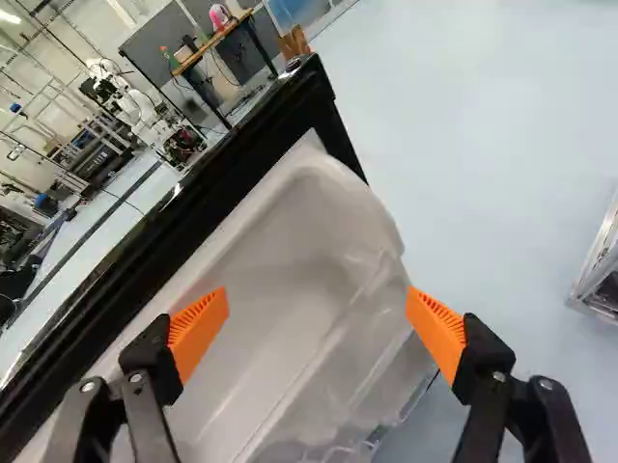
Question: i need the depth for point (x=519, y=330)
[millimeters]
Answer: ~662 mm.

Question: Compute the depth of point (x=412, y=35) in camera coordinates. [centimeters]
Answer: ~197.8 cm.

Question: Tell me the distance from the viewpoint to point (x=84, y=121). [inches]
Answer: ~174.7 in.

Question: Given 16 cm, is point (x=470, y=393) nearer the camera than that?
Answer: Yes.

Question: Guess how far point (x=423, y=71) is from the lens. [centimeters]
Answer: ~160.6 cm.

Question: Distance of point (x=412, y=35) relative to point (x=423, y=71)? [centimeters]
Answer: ~71.9 cm.

